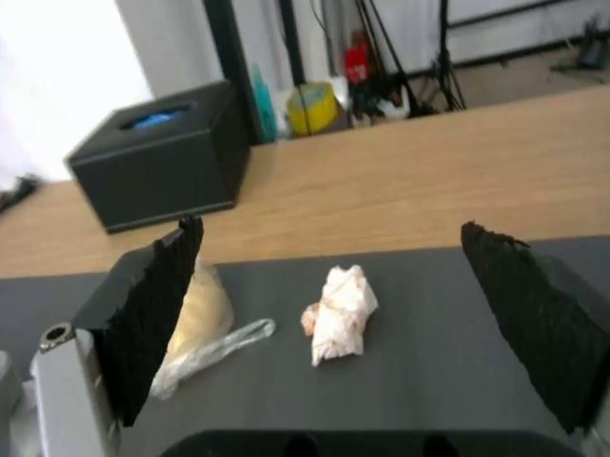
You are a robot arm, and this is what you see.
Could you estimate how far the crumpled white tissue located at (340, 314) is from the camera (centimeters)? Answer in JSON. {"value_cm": 23.3}
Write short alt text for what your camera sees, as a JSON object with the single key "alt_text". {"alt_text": "A robot gripper's two dark fingers on either side of a crumpled white item on a dark grey mat, with a black box on the table behind"}
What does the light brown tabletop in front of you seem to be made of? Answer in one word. Wood
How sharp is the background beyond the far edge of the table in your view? Blurry and out of focus
